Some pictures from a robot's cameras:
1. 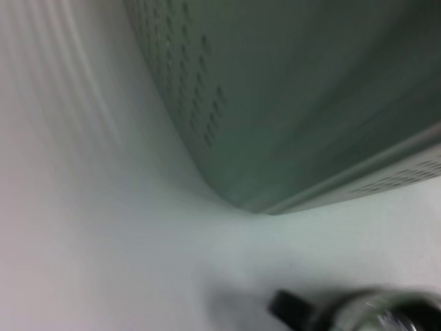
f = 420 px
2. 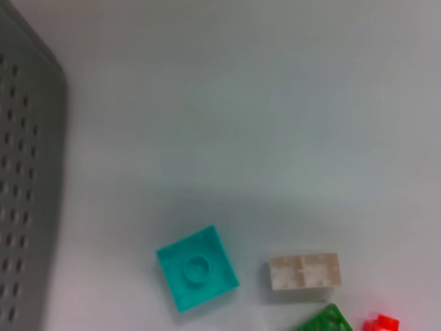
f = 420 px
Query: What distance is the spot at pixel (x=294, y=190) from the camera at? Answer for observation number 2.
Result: 21.4 cm.
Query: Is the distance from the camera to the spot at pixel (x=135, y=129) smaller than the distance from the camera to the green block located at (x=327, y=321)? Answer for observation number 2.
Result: no
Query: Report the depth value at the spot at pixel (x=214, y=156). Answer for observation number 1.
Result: Close to 16.6 cm.
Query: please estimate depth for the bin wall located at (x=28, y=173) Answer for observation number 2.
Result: About 18.7 cm.
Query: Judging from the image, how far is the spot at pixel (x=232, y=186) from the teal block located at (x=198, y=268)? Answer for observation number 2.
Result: About 4.5 cm, straight-line.
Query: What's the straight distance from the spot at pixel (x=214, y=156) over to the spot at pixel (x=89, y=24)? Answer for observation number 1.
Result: Around 10.9 cm, point to point.
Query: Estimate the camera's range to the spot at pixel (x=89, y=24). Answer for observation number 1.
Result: 21.9 cm.
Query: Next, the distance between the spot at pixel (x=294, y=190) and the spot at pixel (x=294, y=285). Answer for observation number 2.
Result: About 4.7 cm, straight-line.
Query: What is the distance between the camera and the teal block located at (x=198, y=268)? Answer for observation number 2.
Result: The camera is 20.3 cm from the teal block located at (x=198, y=268).
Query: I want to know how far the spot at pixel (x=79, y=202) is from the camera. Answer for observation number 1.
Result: The camera is 19.7 cm from the spot at pixel (x=79, y=202).
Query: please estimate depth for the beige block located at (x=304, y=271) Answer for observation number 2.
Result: Estimated at 19.4 cm.
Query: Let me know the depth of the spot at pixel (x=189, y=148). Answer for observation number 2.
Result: Roughly 22.4 cm.
